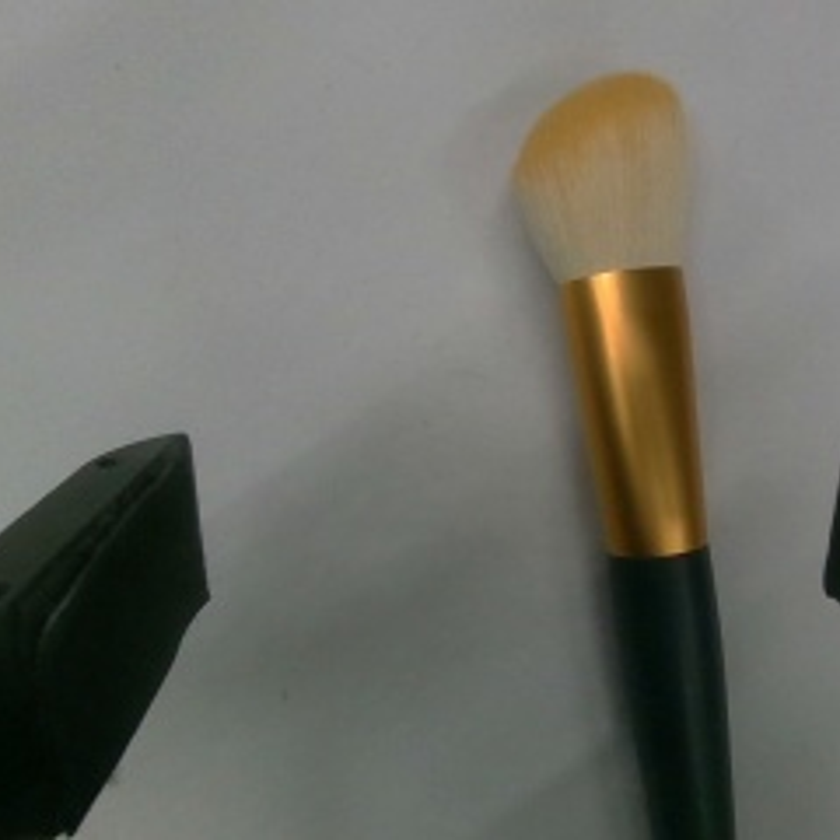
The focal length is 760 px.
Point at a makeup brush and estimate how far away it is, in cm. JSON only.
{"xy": [603, 159], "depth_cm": 11.8}
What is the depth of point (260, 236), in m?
0.14
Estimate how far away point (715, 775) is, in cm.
12.6
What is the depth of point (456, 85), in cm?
13.6
